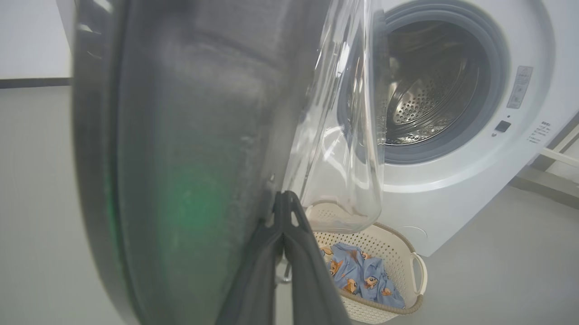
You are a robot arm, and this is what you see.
I'd like the distance from the camera to the surface at x=506, y=214. Use mm.
948 mm
Of the surface at x=56, y=204 and the surface at x=42, y=134, is the latter farther from the camera?
yes
Which of the surface at x=475, y=90 and the surface at x=455, y=148 is the camera farther from?
the surface at x=455, y=148
is the surface at x=45, y=72 behind the surface at x=362, y=273 depth-wise
yes
How far would I have to move to get from the surface at x=42, y=134 to the surface at x=475, y=90 in a straight line, in mm?
1288 mm
Between the surface at x=506, y=214 and the surface at x=45, y=72, how far is it, in mm?
2161 mm
Tell me the distance between the surface at x=56, y=204 and the surface at x=362, y=273. Use mm.
817 mm
